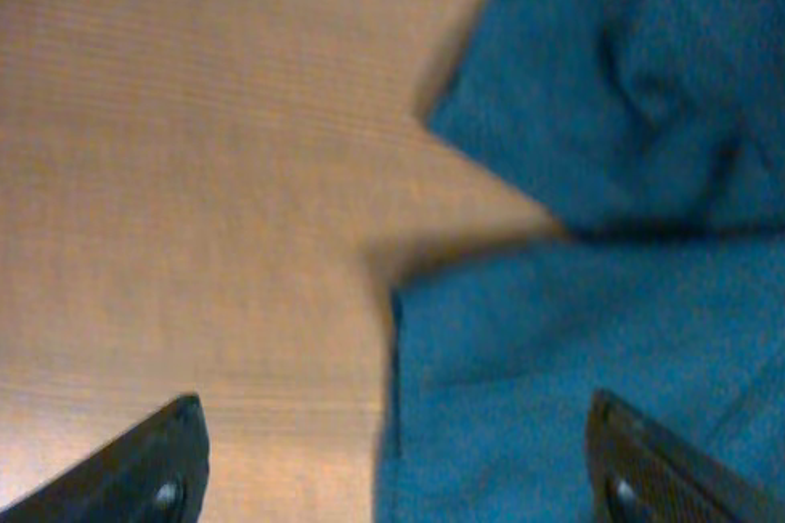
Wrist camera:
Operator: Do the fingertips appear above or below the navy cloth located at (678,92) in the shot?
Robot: below
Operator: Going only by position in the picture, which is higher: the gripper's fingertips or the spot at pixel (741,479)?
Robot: the gripper's fingertips
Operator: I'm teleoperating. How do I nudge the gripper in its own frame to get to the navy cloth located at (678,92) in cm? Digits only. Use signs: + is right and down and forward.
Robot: 17.5, -1.0, 26.2
